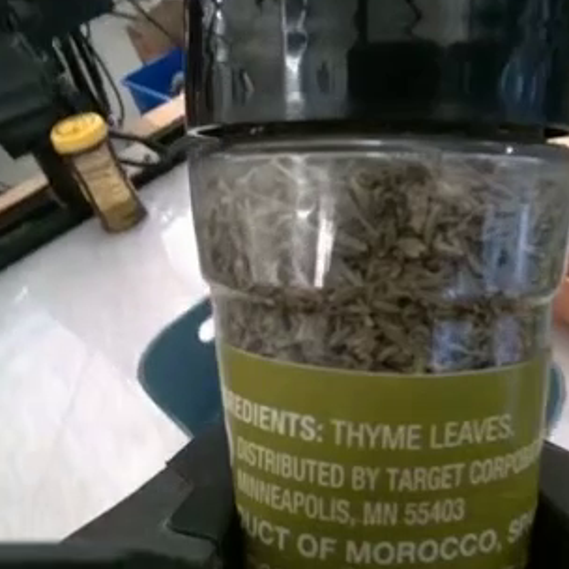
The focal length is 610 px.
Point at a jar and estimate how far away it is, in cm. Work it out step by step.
Location: (81, 146)
Edges: (71, 118), (126, 228)
Apparent span = sqrt((126 - 71)^2 + (228 - 118)^2) = 123 px
Actual span ≈ 11.7 cm
Depth = focal length * actual span / apparent span = 610 * 11.7 / 123 = 58.0 cm
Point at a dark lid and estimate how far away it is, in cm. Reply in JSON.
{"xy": [407, 47], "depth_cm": 5.5}
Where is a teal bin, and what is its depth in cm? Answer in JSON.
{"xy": [176, 367], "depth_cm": 36.9}
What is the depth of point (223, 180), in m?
0.061
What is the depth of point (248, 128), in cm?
6.1
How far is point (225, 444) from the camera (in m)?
0.080
